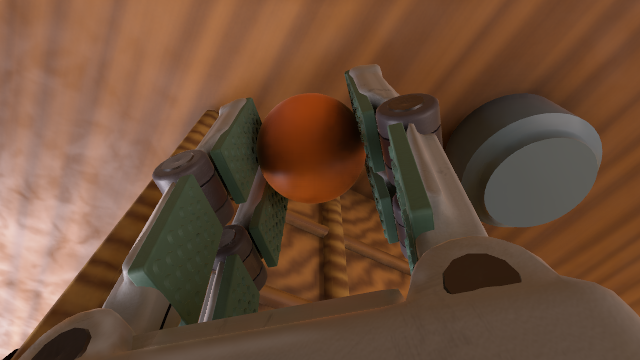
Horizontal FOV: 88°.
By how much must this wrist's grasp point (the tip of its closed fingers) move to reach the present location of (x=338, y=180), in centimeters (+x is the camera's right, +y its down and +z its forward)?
(0.9, 0.8, -1.5)

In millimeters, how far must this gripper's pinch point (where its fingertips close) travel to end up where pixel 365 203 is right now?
200

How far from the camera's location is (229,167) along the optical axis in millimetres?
99

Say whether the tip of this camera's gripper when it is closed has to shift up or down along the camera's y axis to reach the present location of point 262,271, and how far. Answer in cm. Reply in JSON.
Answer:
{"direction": "down", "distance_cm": 4.0}

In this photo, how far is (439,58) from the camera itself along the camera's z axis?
266 millimetres

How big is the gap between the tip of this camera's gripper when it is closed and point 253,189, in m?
0.03

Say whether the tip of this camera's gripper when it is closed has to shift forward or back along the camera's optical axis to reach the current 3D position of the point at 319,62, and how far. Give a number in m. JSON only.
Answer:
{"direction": "forward", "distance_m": 0.138}

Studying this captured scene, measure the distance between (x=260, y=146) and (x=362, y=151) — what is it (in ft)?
0.12

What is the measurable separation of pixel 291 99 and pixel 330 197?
38 mm

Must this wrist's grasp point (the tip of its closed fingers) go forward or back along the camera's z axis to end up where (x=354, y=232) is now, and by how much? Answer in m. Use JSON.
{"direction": "forward", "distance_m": 0.144}

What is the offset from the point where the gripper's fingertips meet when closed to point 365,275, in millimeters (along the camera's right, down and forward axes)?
(35, 76, 109)

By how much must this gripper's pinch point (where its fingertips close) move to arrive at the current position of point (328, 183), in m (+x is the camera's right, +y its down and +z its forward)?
(0.005, 0.009, -0.016)

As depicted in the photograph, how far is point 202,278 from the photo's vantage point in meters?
0.08

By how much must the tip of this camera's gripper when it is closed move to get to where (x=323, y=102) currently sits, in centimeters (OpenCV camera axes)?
(0.4, -1.9, -1.5)

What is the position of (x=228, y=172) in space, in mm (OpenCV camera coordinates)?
(-27, -2, 99)

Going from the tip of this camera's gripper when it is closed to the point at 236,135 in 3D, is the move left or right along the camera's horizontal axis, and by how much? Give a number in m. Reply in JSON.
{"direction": "left", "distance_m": 0.025}

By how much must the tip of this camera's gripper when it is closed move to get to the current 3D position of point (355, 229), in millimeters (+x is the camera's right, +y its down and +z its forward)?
(32, 49, 148)

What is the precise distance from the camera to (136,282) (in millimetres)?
60

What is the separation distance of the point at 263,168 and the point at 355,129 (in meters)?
0.04

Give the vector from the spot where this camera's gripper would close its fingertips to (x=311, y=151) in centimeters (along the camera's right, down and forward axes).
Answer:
(0.0, -0.1, -2.2)
